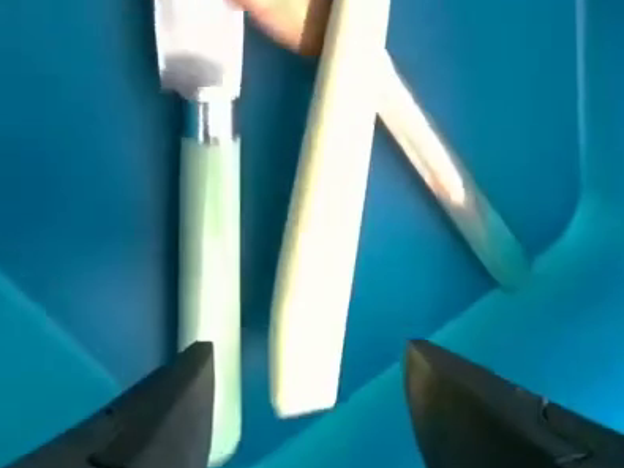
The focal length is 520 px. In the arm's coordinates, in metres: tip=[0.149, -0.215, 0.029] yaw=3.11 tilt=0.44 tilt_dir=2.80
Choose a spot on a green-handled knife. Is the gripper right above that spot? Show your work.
Green-handled knife: at (198, 236)
Spot straight below the gripper: (277, 315)
Gap right in the picture ≈ -0.016 m
Gap up in the picture ≈ 0.021 m
Picture right, in the arm's axes = (cos(yaw), sin(yaw)) = (cos(3.11), sin(3.11)) = (-1.000, 0.032)
Picture up, in the arm's axes = (-sin(yaw), cos(yaw)) = (-0.032, -1.000)
Move = gap right × picture right + gap up × picture up = -0.016 × (-1.000, 0.032) + 0.021 × (-0.032, -1.000) = (0.015, -0.022) m
New position = tip + move = (0.149, -0.215) + (0.015, -0.022) = (0.164, -0.237) m
Distance to move = √(0.015² + (-0.022)²) = 0.027 m
Lined up (within 0.02 m)? 0.027 ≥ 0.02, so no
